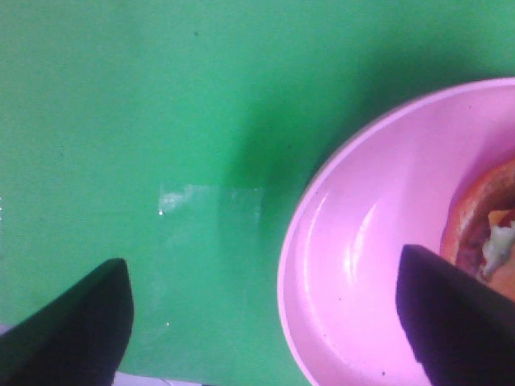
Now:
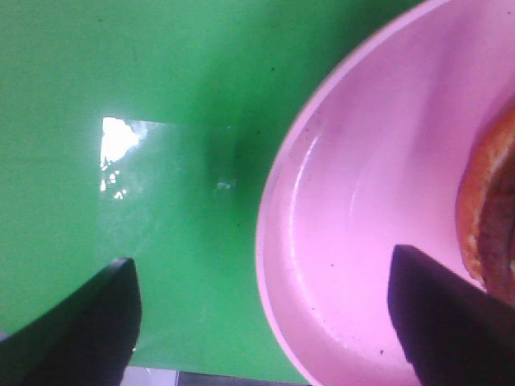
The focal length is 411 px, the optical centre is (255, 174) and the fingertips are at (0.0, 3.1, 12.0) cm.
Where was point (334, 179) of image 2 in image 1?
[340, 230]
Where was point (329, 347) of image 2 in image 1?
[338, 368]
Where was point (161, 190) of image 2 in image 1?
[202, 238]
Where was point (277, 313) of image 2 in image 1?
[294, 336]
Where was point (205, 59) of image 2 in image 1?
[238, 139]
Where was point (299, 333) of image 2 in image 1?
[313, 355]
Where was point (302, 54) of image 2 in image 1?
[312, 136]
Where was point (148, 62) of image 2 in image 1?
[196, 141]
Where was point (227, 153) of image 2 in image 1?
[254, 210]
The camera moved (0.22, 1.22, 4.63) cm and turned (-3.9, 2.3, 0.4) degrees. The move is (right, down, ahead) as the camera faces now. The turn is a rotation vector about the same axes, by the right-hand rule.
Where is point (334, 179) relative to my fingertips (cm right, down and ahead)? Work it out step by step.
In image 1: (340, 230)
Lens distortion: small
Without the rotation = (340, 230) rotated by (3.9, -2.3, -0.4) degrees = (323, 201)
Shift in y = 201 − 179 = 22 px
Pixels from centre = 201 − 174 = 27 px
Depth = (focal length × move down − pixels from centre × move ahead) ÷ shift = (411 × 1.22 − 27 × 4.63) ÷ 22 = (501.42 − 125.01) ÷ 22 = 376.41 ÷ 22 = 17.1 cm
Right of the camera = (x − centre x) × depth ÷ focal length = (334 − 255) × 17.1 ÷ 411 = 3.3 cm
Down from the camera = (y − centre y) × depth ÷ focal length = (179 − 174) × 17.1 ÷ 411 = 0.2 cm
From the fingertips = (right, down, depth) − fingertips = (3.3, 0.2, 17.1) − (0.0, 3.1, 12.0) = (3.3, -2.9, 5.1) cm
Is that point where the fingertips would close? no
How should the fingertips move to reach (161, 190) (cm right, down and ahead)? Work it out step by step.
In image 1: (202, 238)
Lens distortion: small
Without the rotation = (202, 238) rotated by (3.9, -2.3, -0.4) degrees = (186, 210)
Shift in x = 186 − 161 = 25 px
Pixels from centre = 186 − 255 = -69 px
Depth = (focal length × move right − pixels from centre × move ahead) ÷ shift = (411 × 0.22 − (-69) × 4.63) ÷ 25 = (90.42 − (-319.47)) ÷ 25 = 409.89 ÷ 25 = 16.4 cm
Right of the camera = (x − centre x) × depth ÷ focal length = (161 − 255) × 16.4 ÷ 411 = -3.8 cm
Down from the camera = (y − centre y) × depth ÷ focal length = (190 − 174) × 16.4 ÷ 411 = 0.6 cm
From the fingertips = (right, down, depth) − fingertips = (-3.8, 0.6, 16.4) − (0.0, 3.1, 12.0) = (-3.8, -2.5, 4.4) cm
Is that point where the fingertips would close? no
